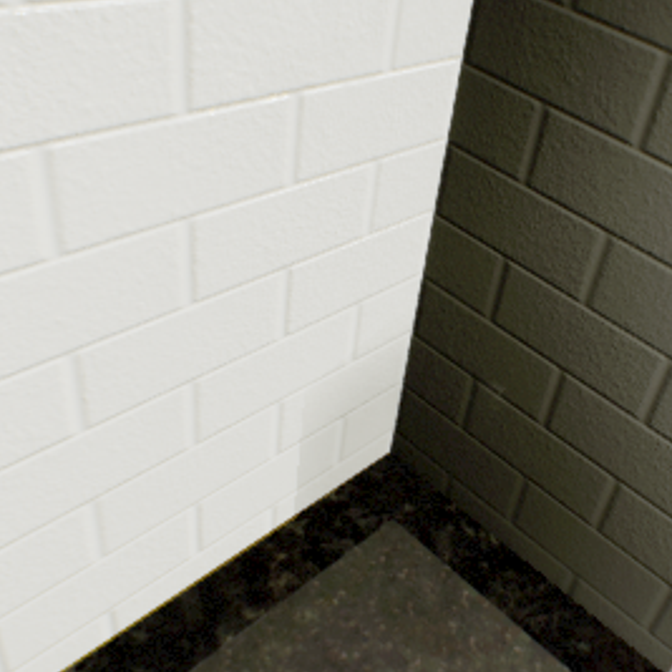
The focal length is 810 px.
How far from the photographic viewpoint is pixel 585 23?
4.23ft

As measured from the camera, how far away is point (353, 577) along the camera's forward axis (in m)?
1.88

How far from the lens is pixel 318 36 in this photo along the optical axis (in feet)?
4.14

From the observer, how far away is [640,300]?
1.40 meters

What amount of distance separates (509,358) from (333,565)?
64cm

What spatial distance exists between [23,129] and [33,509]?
645mm

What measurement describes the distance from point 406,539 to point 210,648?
0.51 metres

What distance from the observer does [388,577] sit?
1.89 m

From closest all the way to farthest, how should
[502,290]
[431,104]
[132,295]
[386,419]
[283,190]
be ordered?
[132,295] → [283,190] → [431,104] → [502,290] → [386,419]

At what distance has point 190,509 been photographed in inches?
67.1

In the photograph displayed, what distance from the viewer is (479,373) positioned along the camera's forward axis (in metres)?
1.81

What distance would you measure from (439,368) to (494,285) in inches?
12.4

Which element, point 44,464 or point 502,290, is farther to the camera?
point 502,290

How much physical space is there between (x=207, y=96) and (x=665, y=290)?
819 millimetres

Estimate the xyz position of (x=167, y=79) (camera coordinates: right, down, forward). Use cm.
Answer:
(-21, -34, 114)

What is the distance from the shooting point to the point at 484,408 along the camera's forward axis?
1843 millimetres

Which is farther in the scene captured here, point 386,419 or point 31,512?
point 386,419

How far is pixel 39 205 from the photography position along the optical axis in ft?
3.66

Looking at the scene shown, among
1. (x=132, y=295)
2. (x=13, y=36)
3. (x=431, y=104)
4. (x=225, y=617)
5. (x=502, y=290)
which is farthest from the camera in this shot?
(x=225, y=617)

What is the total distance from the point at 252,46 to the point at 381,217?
0.50m

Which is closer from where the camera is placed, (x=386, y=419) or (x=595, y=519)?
(x=595, y=519)

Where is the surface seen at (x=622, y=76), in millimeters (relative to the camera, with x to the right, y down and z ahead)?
(479, -432, 1272)

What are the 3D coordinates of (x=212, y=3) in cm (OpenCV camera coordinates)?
(-15, -44, 112)
